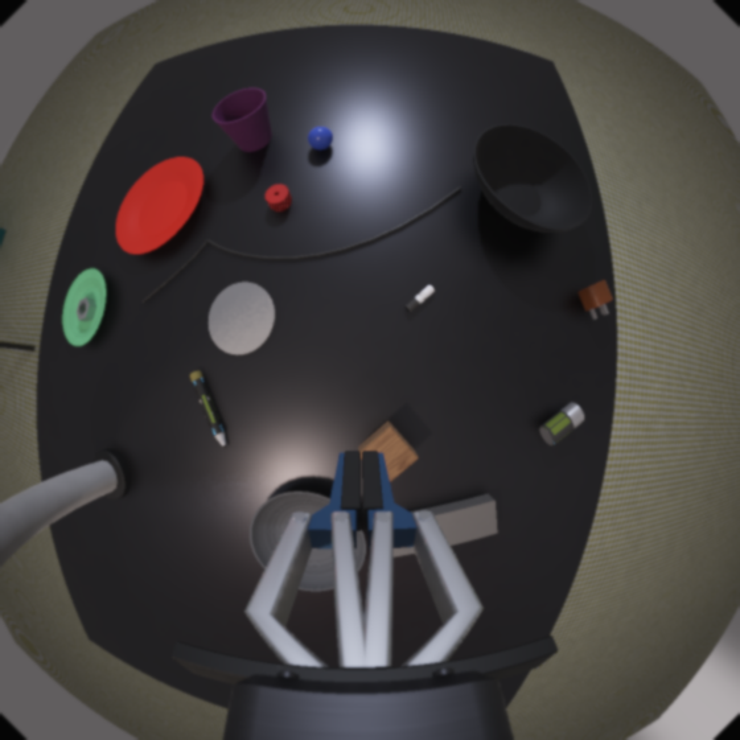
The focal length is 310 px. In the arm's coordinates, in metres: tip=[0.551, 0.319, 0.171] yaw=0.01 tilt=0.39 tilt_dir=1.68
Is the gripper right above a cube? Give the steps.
Cube: pixel (391, 449)
Where the gripper would land: (369, 412)
Error right in the picture ~ 0.026 m
Error up in the picture ~ -0.038 m
Picture right, in the arm's axes = (cos(yaw), sin(yaw)) = (cos(0.01), sin(0.01)) = (1.000, 0.010)
Picture up, in the arm's axes = (-sin(yaw), cos(yaw)) = (-0.010, 1.000)
Move = error right * picture right + error up * picture up = 0.026 * (1.000, 0.010) + (-0.038) * (-0.010, 1.000) = (0.026, -0.038) m
Target = tip + move = (0.551, 0.319) + (0.026, -0.038) = (0.577, 0.281) m
Distance to move = sqrt(0.026**2 + (-0.038)**2) = 0.046 m
Lined up (within 0.02 m)? 0.046 >= 0.02, so no
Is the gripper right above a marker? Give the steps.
Marker: pixel (208, 407)
Where the gripper would land: (369, 412)
Error right in the picture ~ -0.219 m
Error up in the picture ~ 0.005 m
Picture right, in the arm's axes = (cos(yaw), sin(yaw)) = (cos(0.01), sin(0.01)) = (1.000, 0.010)
Picture up, in the arm's axes = (-sin(yaw), cos(yaw)) = (-0.010, 1.000)
Move = error right * picture right + error up * picture up = -0.219 * (1.000, 0.010) + 0.005 * (-0.010, 1.000) = (-0.219, 0.003) m
Target = tip + move = (0.551, 0.319) + (-0.219, 0.003) = (0.332, 0.322) m
Distance to move = sqrt((-0.219)**2 + 0.003**2) = 0.219 m
Lined up (within 0.02 m)? 0.219 >= 0.02, so no
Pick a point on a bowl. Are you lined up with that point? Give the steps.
Bowl: pixel (274, 525)
Where the gripper would land: (369, 412)
Error right in the picture ~ -0.134 m
Error up in the picture ~ -0.161 m
Picture right, in the arm's axes = (cos(yaw), sin(yaw)) = (cos(0.01), sin(0.01)) = (1.000, 0.010)
Picture up, in the arm's axes = (-sin(yaw), cos(yaw)) = (-0.010, 1.000)
Move = error right * picture right + error up * picture up = -0.134 * (1.000, 0.010) + (-0.161) * (-0.010, 1.000) = (-0.132, -0.162) m
Target = tip + move = (0.551, 0.319) + (-0.132, -0.162) = (0.419, 0.157) m
Distance to move = sqrt((-0.132)**2 + (-0.162)**2) = 0.209 m
Lined up (within 0.02 m)? 0.209 >= 0.02, so no
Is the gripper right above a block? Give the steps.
Block: pixel (463, 521)
Where the gripper would land: (369, 412)
Error right in the picture ~ 0.121 m
Error up in the picture ~ -0.145 m
Picture right, in the arm's axes = (cos(yaw), sin(yaw)) = (cos(0.01), sin(0.01)) = (1.000, 0.010)
Picture up, in the arm's axes = (-sin(yaw), cos(yaw)) = (-0.010, 1.000)
Move = error right * picture right + error up * picture up = 0.121 * (1.000, 0.010) + (-0.145) * (-0.010, 1.000) = (0.122, -0.144) m
Target = tip + move = (0.551, 0.319) + (0.122, -0.144) = (0.673, 0.175) m
Distance to move = sqrt(0.122**2 + (-0.144)**2) = 0.189 m
Lined up (within 0.02 m)? 0.189 >= 0.02, so no
